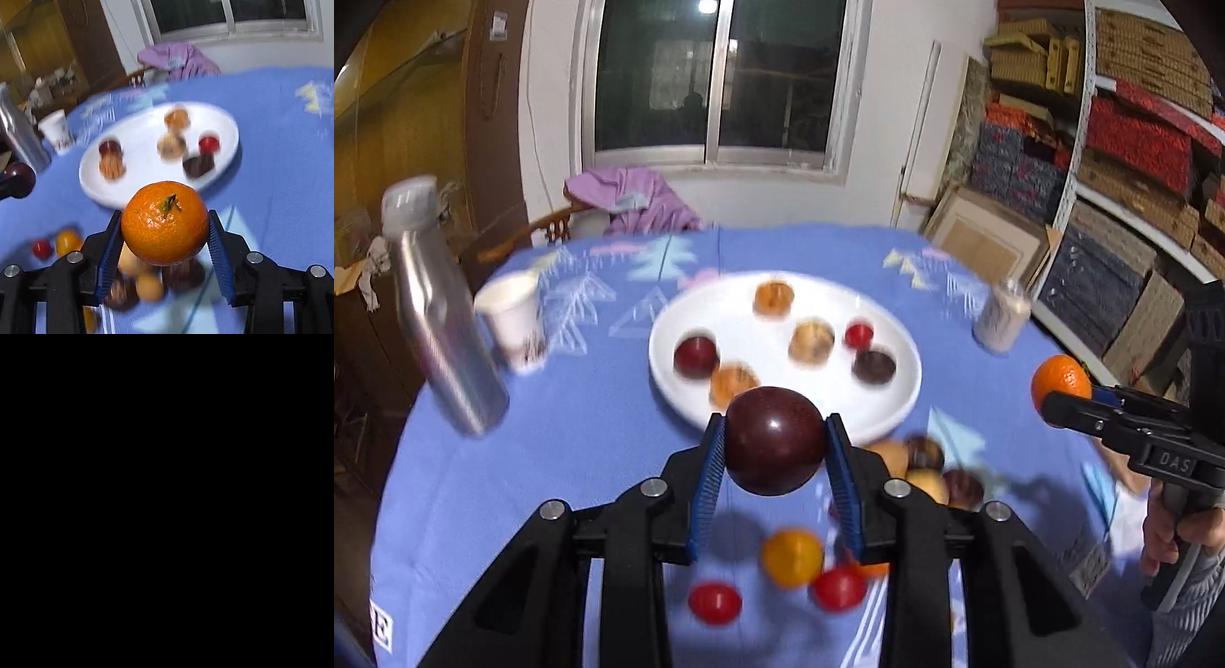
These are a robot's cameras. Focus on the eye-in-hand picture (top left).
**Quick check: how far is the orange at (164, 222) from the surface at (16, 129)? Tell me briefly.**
Approximately 43.6 cm.

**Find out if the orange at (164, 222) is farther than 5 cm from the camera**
Yes

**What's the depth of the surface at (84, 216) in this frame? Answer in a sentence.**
Its depth is about 30.7 cm.

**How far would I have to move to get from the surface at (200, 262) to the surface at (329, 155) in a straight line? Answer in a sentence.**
It comes to 23.9 cm.

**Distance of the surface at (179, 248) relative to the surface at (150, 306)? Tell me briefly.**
Around 13.5 cm.

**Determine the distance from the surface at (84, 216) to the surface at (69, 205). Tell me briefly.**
Roughly 4.9 cm in a straight line.

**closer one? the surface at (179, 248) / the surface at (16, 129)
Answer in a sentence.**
I'd say the surface at (179, 248).

